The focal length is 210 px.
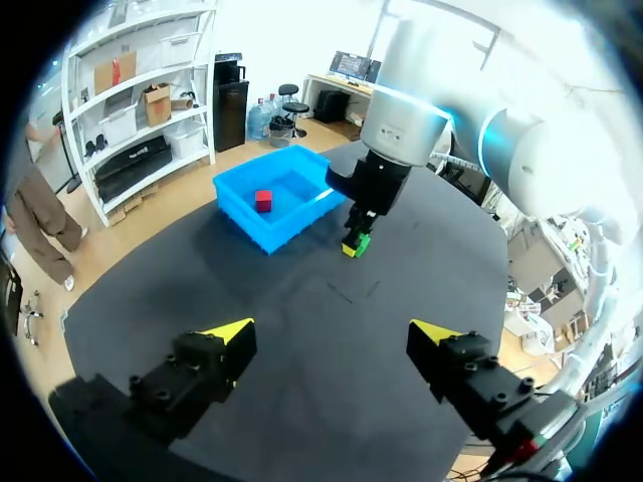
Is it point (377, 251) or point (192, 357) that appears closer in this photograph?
point (192, 357)

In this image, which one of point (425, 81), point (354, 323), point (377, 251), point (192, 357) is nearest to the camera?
point (192, 357)

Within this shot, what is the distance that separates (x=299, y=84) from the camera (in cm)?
202.0

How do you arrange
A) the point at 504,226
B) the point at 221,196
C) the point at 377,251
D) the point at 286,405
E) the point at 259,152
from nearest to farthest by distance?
the point at 286,405
the point at 221,196
the point at 377,251
the point at 504,226
the point at 259,152

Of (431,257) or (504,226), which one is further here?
(504,226)

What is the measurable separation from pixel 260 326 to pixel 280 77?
2489 mm

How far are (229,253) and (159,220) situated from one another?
1284mm

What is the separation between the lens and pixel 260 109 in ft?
5.561

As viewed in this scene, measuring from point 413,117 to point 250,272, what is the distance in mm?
303

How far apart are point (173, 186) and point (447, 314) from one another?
1.859m

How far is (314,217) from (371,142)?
7.75 inches

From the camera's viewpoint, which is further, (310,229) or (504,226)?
(504,226)

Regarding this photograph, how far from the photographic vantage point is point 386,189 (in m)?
0.258

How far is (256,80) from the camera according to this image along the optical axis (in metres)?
1.528

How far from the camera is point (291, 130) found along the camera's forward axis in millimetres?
1859

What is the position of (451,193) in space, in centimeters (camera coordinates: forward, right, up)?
(66.9, 44.1, 19.2)

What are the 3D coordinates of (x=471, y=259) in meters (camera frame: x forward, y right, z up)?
(0.463, 0.366, -0.036)

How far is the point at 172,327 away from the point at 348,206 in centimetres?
41.0

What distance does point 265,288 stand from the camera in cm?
30.0

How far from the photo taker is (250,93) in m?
1.584

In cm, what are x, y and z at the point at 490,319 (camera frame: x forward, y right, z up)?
(35.7, 36.2, -16.8)

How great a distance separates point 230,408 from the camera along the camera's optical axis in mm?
183

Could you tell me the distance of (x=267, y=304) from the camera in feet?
0.940
